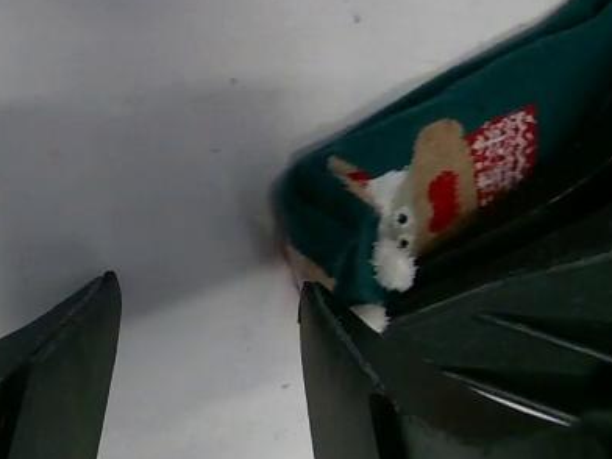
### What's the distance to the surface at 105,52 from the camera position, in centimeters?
Depth: 12.1 cm.

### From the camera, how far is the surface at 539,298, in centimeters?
Roughly 17.6 cm from the viewpoint.

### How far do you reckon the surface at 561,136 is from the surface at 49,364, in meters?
Straight line: 0.162 m.

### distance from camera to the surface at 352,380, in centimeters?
9.0 cm from the camera.

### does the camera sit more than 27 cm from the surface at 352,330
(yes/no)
No.

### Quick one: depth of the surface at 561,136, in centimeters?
19.3 cm from the camera.

